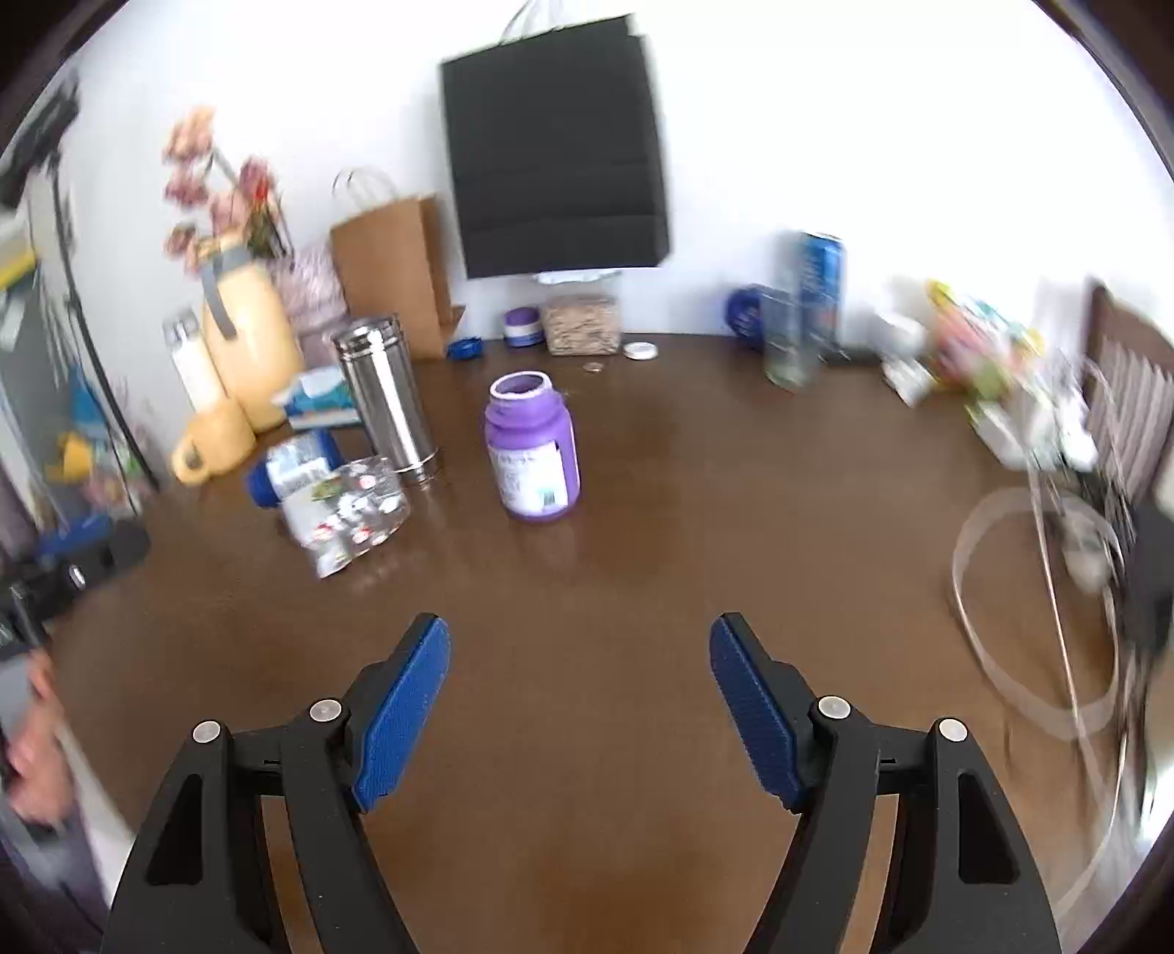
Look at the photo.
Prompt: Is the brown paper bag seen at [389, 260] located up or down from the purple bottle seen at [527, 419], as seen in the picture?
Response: up

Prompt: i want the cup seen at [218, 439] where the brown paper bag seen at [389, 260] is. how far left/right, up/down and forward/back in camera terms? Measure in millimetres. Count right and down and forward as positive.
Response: [+204, -283, +109]

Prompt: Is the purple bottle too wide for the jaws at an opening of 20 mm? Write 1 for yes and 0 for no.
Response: 1

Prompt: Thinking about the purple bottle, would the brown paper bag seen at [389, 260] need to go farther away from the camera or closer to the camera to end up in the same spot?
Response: closer

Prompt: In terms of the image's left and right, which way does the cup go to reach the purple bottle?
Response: right

